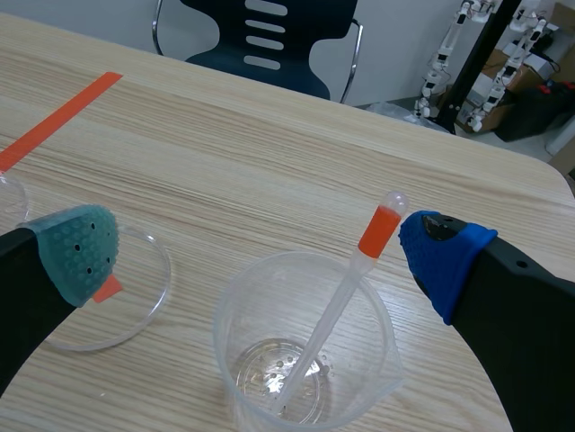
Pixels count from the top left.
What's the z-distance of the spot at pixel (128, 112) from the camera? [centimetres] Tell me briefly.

In camera coordinates, the spot at pixel (128, 112) has a depth of 36.2 cm.

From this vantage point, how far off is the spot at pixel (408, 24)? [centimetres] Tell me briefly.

The range from the camera to the spot at pixel (408, 24) is 134.1 cm.

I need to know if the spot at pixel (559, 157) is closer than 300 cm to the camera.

Yes

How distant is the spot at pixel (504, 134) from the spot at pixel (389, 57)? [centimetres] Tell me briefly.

Going straight from the spot at pixel (389, 57) to the spot at pixel (504, 134) covers 77.9 cm.

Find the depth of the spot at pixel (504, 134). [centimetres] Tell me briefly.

From the lens, the spot at pixel (504, 134) is about 176.1 cm away.

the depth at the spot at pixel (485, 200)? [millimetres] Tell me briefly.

The estimated depth of the spot at pixel (485, 200) from the camera is 358 mm.

